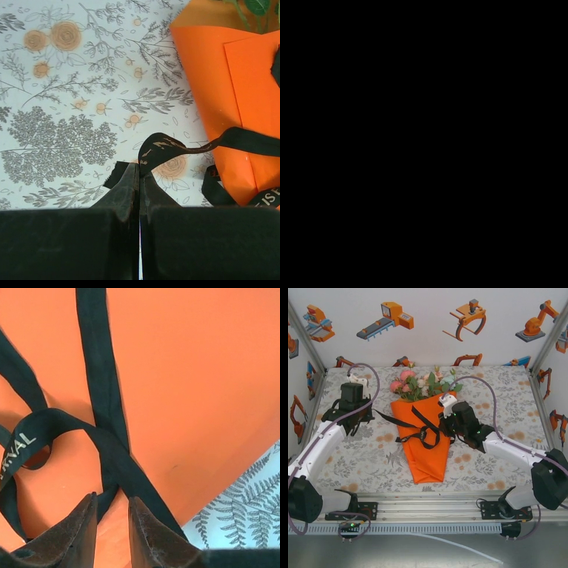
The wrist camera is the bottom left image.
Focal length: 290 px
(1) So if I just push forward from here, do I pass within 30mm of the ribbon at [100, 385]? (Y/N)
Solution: Y
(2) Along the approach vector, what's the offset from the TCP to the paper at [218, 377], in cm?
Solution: 11.0
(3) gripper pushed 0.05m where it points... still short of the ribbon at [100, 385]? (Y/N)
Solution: Y
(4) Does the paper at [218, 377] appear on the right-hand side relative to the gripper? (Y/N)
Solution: Y
